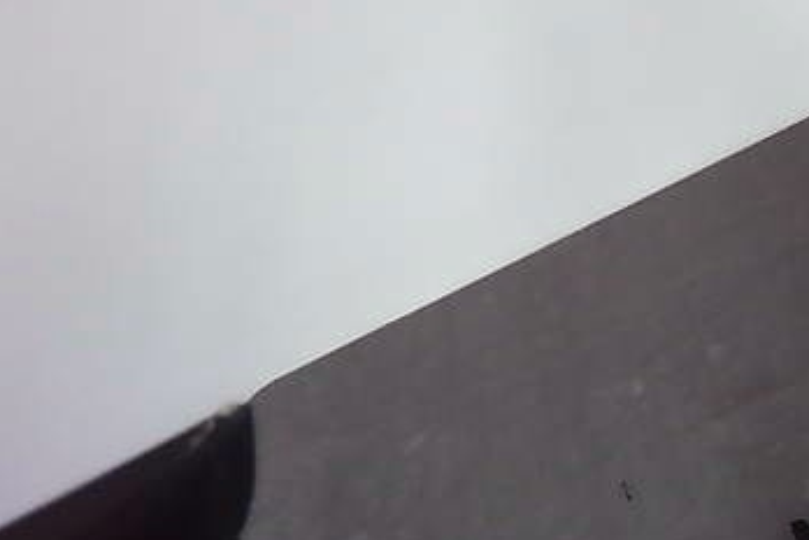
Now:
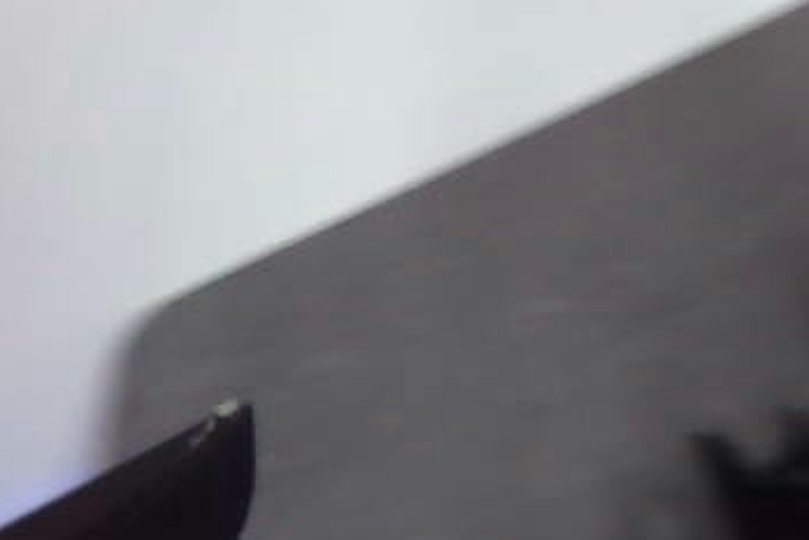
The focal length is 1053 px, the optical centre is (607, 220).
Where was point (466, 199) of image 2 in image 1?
[558, 282]
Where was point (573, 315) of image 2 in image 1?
[664, 398]
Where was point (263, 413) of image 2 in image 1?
[361, 488]
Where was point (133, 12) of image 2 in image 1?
[253, 111]
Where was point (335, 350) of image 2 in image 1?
[434, 430]
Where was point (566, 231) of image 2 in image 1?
[656, 315]
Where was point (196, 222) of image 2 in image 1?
[304, 305]
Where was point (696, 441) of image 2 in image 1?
[789, 528]
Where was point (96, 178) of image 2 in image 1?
[214, 264]
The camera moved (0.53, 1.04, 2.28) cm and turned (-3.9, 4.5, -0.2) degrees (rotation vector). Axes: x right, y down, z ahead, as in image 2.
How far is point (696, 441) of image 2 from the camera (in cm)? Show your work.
In image 1: (789, 528)
Lens distortion: small
Without the rotation = (789, 528) rotated by (3.9, -4.5, 0.2) degrees = (701, 449)
Shift in y = 449 - 441 = 8 px, too small to triangulate
Estimated depth ≈ 67.2 cm
